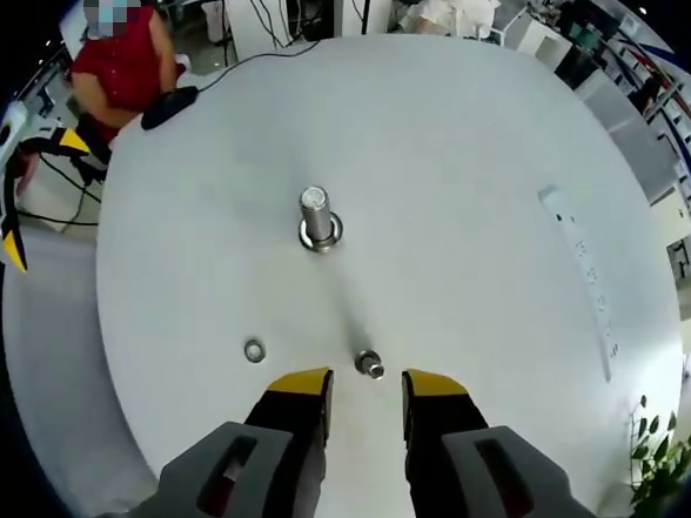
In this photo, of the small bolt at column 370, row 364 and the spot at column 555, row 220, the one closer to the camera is the small bolt at column 370, row 364.
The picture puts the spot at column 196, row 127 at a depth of twenty-seven centimetres.
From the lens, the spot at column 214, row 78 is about thirty-one centimetres away.
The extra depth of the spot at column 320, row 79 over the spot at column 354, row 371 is eleven centimetres.
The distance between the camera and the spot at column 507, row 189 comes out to twenty-four centimetres.
